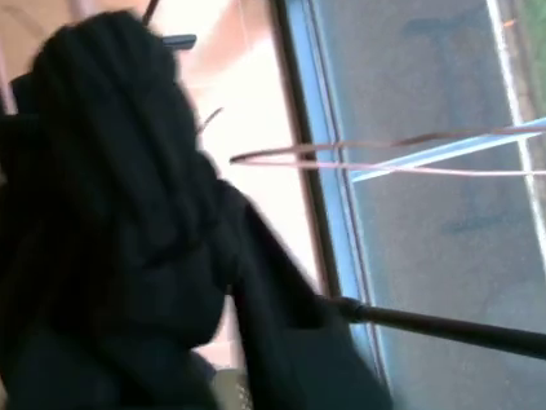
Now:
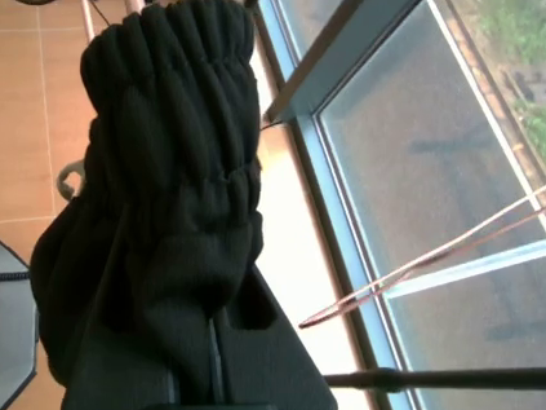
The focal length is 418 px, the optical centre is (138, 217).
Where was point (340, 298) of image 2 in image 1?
[307, 193]
